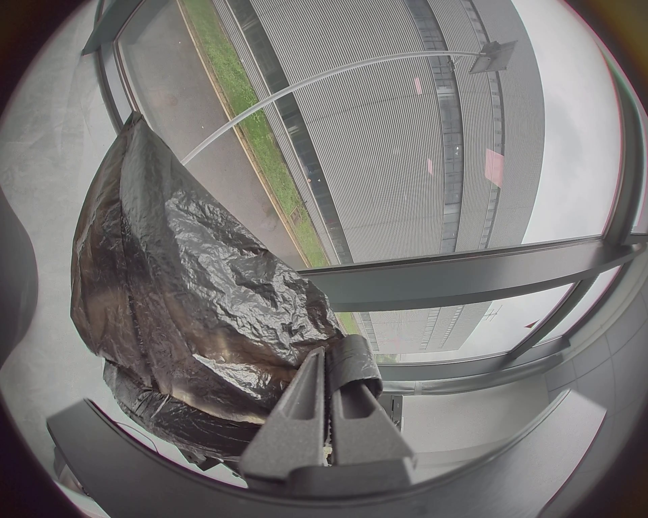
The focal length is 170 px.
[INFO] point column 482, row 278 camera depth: 18 in
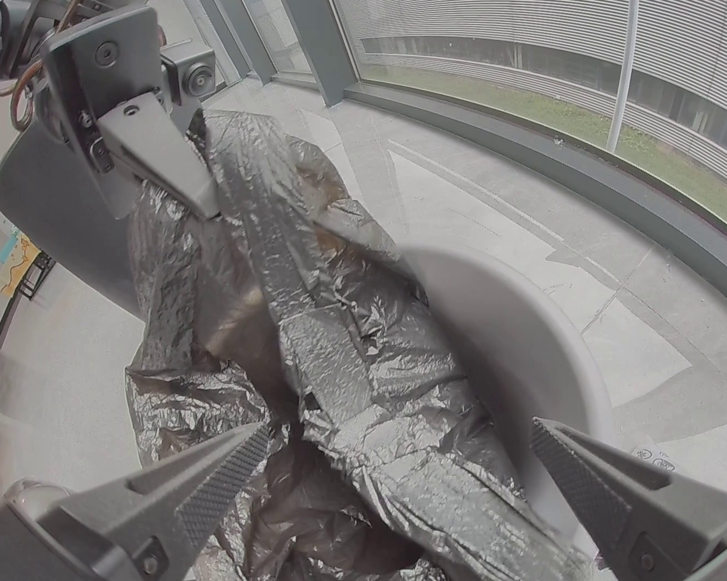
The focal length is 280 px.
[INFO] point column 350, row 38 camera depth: 32 in
